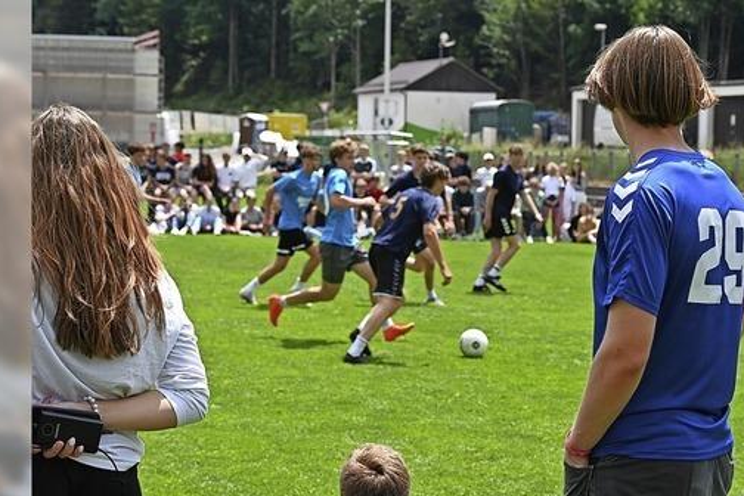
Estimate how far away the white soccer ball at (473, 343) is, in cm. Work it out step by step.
Edges: (458, 342), (489, 342)
Physical size: about 29.5 cm
Size in pixels = 489 - 458 = 31 px
Focal length: about 1410 px
Depth = focal length * physical size / size in pixels = 1410 * 29.5 / 31 = 1341.8 cm
